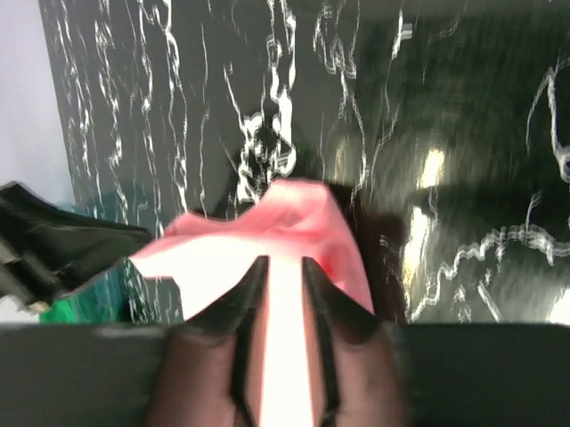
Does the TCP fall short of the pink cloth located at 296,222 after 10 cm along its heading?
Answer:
No
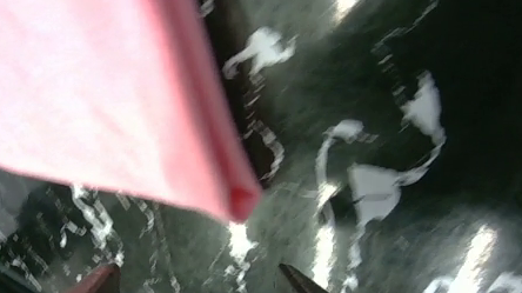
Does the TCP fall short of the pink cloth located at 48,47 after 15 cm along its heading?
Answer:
No
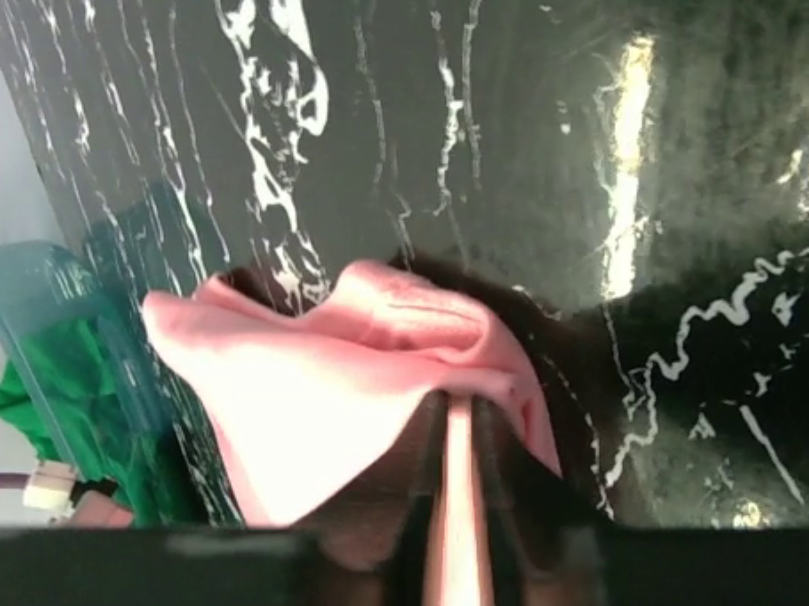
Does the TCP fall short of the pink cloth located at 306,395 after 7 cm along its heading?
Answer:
No
